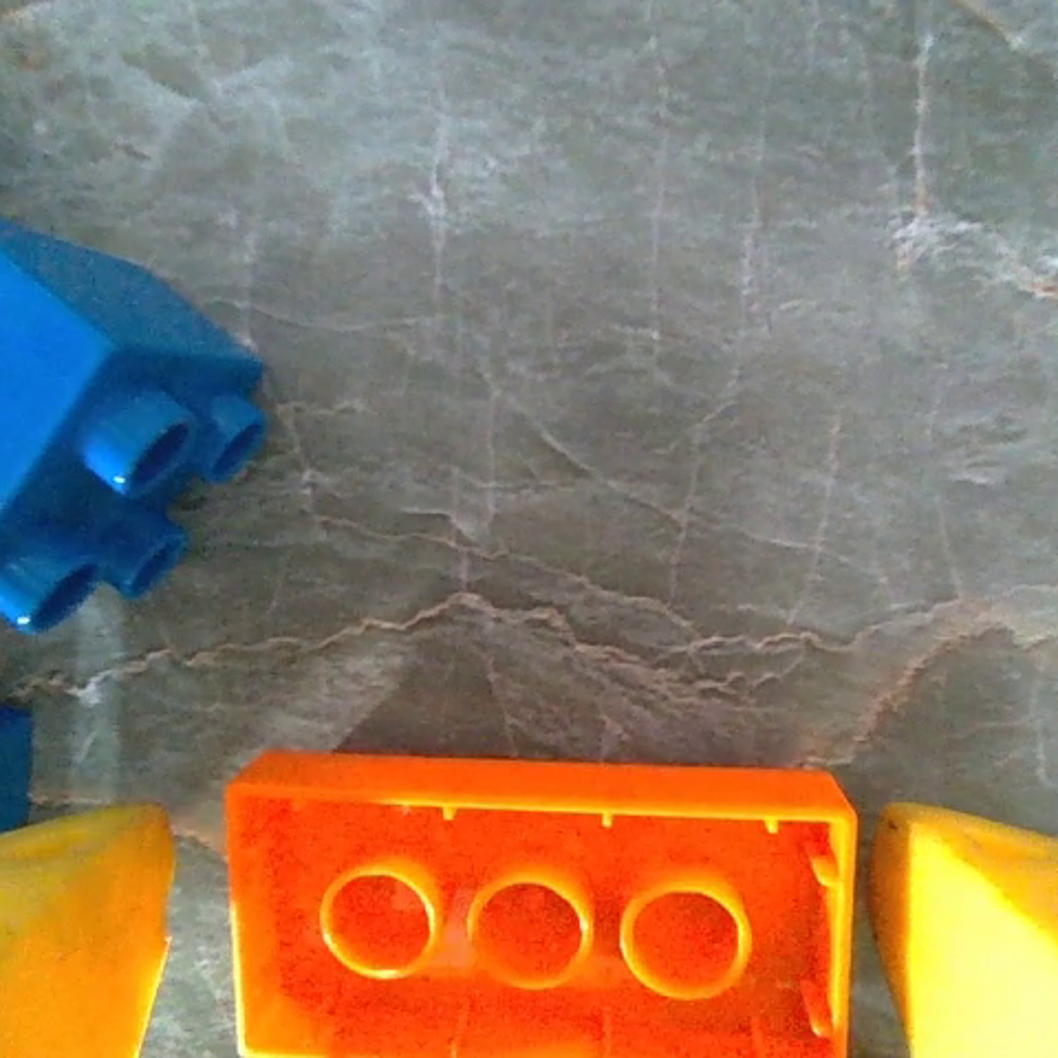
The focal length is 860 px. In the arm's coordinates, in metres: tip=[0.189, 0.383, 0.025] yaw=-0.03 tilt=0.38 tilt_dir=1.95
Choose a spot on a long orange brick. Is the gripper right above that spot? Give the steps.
Long orange brick: at (538, 904)
Spot straight below the gripper: (522, 844)
Gap right in the image ~ 0.001 m
Gap up in the image ~ -0.007 m
Image right, in the arm's axes = (cos(yaw), sin(yaw)) = (cos(-0.03), sin(-0.03)) = (1.000, -0.030)
Image up, in the arm's axes = (-sin(yaw), cos(yaw)) = (0.030, 1.000)
Move = gap right * image right + gap up * image up = 0.001 * (1.000, -0.030) + (-0.007) * (0.030, 1.000) = (0.001, -0.007) m
Goal = tip + move = (0.189, 0.383) + (0.001, -0.007) = (0.190, 0.376) m
Length of the move = sqrt(0.001**2 + (-0.007)**2) = 0.007 m
Lined up (within 0.02 m)? 0.007 < 0.02, so yes
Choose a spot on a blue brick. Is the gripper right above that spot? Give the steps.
Blue brick: at (5, 428)
Spot straight below the gripper: (522, 844)
Gap right in the image ~ -0.038 m
Gap up in the image ~ 0.046 m
Image right, in the arm's axes = (cos(yaw), sin(yaw)) = (cos(-0.03), sin(-0.03)) = (1.000, -0.030)
Image up, in the arm's axes = (-sin(yaw), cos(yaw)) = (0.030, 1.000)
Move = gap right * image right + gap up * image up = -0.038 * (1.000, -0.030) + 0.046 * (0.030, 1.000) = (-0.037, 0.047) m
Goal = tip + move = (0.189, 0.383) + (-0.037, 0.047) = (0.152, 0.430) m
Length of the move = sqrt((-0.037)**2 + 0.047**2) = 0.060 m
Lined up (within 0.02 m)? 0.060 >= 0.02, so no
